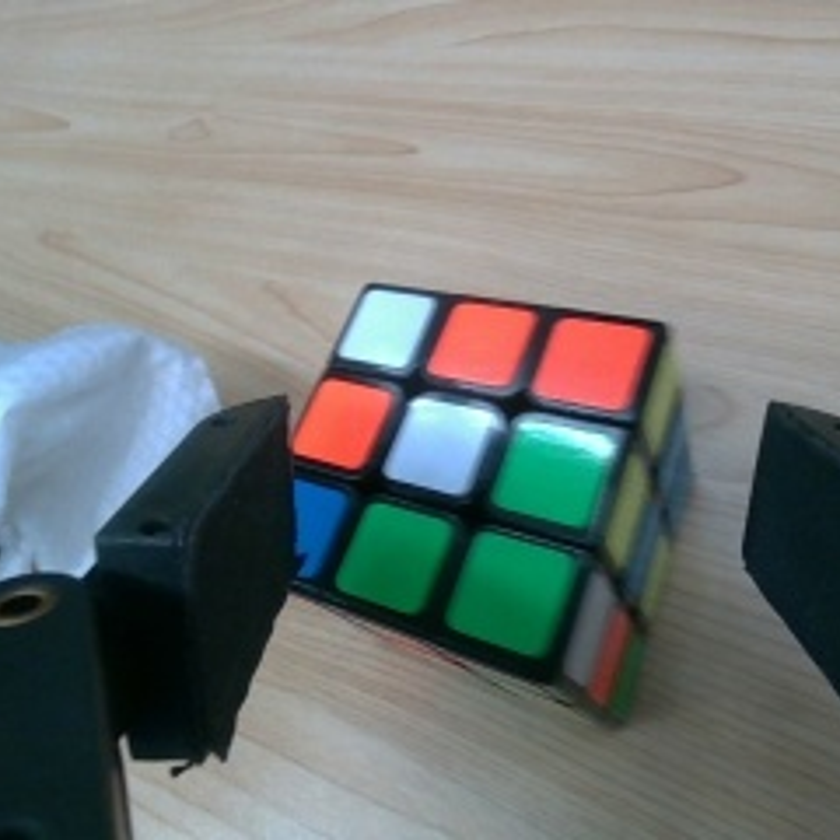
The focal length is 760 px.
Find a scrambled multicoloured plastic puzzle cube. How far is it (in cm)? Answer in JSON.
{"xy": [491, 453], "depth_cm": 11.7}
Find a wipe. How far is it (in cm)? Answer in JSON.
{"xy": [8, 432], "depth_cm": 12.9}
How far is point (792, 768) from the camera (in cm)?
13.1
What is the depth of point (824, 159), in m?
0.18
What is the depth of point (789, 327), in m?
0.17
